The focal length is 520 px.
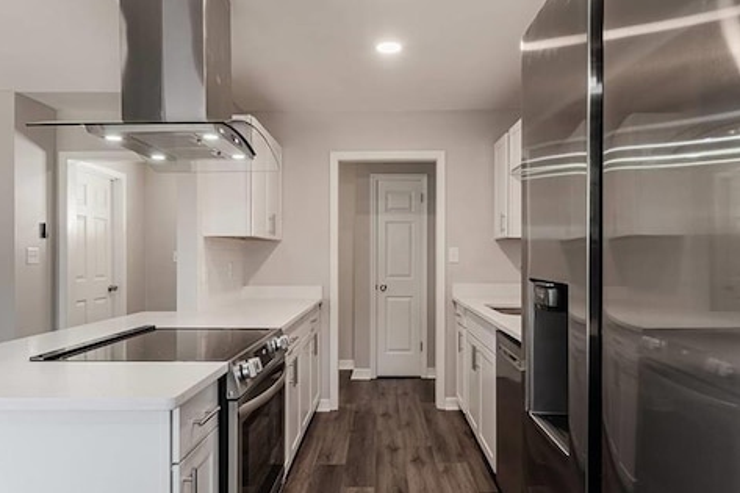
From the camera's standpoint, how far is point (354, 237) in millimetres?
5692

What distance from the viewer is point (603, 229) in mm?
942

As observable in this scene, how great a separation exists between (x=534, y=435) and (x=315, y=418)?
300 cm

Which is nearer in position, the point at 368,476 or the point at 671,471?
the point at 671,471

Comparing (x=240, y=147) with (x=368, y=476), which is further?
(x=368, y=476)

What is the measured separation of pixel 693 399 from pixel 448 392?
3841 millimetres

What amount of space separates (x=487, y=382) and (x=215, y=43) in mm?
2179

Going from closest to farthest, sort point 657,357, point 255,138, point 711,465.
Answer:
point 711,465 < point 657,357 < point 255,138

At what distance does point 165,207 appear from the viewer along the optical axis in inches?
243

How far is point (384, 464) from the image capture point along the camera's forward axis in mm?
3170

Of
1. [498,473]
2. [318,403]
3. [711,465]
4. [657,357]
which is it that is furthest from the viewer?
[318,403]

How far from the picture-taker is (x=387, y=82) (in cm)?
367

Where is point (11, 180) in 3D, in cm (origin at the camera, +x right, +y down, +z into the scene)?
(-260, -47, 389)

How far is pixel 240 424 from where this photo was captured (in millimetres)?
1681

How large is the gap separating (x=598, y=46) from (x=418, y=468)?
8.90 ft

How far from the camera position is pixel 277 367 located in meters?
2.30

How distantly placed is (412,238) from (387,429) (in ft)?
7.50

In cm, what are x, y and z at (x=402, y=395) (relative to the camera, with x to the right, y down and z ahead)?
(31, 140, 483)

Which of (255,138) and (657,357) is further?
(255,138)

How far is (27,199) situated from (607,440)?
4.33 m

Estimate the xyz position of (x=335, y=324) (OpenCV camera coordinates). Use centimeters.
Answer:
(-28, 66, 434)

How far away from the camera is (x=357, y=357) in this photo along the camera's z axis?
5.72m

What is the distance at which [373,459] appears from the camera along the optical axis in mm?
3250
